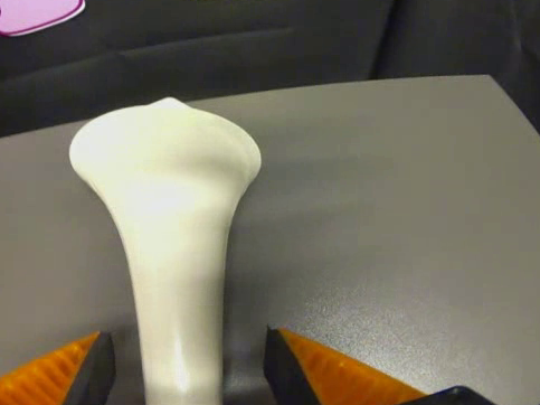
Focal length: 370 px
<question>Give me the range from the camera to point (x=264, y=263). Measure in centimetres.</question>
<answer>19.6 centimetres or so.</answer>
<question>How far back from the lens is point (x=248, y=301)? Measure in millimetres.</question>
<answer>Close to 185 millimetres.</answer>
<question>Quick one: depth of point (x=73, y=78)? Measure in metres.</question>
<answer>Maybe 0.531 metres.</answer>
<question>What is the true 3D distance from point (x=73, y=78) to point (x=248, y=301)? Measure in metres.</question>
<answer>I get 0.562 metres.</answer>
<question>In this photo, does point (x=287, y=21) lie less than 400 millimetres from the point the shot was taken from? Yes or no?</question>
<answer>No</answer>
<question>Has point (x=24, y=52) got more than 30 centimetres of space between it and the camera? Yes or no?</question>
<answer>Yes</answer>
